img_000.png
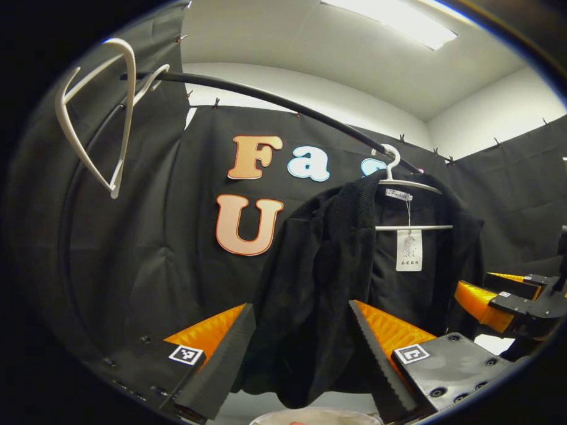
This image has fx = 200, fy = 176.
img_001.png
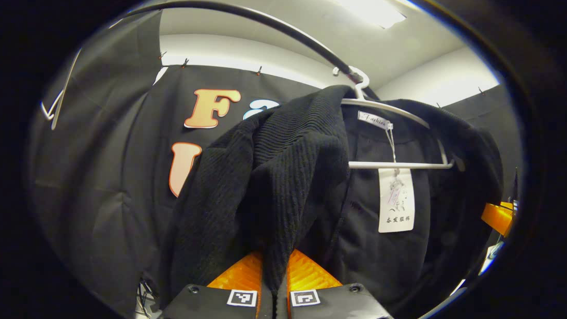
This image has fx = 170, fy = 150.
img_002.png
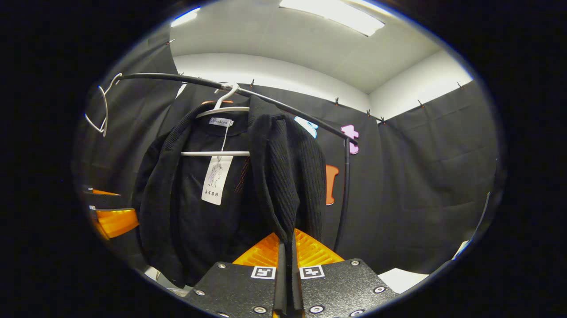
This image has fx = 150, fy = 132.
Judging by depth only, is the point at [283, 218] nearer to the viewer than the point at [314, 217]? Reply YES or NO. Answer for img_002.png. YES.
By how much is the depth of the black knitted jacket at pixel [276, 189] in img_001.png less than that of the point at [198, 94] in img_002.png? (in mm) 858 millimetres.
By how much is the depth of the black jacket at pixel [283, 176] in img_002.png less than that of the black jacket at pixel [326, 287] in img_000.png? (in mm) 164 millimetres.
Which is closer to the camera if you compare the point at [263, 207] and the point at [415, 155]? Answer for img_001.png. The point at [263, 207].
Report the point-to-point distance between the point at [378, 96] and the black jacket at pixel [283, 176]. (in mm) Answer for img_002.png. 2962 millimetres.
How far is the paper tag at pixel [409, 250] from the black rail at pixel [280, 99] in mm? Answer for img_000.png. 357 millimetres.
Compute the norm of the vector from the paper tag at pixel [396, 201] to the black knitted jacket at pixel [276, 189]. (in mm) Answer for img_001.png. 140 millimetres.
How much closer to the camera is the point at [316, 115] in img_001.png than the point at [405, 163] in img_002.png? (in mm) 757 millimetres.
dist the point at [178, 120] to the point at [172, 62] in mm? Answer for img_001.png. 703 millimetres.
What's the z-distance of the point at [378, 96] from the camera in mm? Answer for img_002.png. 1992 millimetres.
